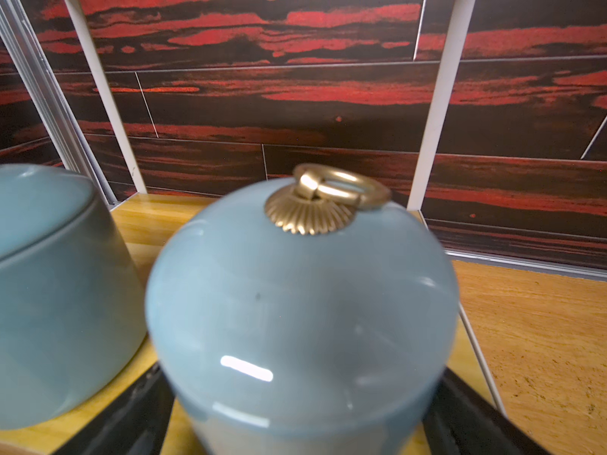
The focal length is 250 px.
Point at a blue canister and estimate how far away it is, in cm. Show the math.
Pixel: (33, 324)
Edge pixels: (33, 165), (33, 424)
Span in pixels = 424 - 165 = 259 px
True span ≈ 9.6 cm
Depth = focal length · true span / span in pixels = 250 · 9.6 / 259 = 9.3 cm
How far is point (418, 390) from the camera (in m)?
0.065
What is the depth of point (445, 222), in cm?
42.9
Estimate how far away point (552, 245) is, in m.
0.400
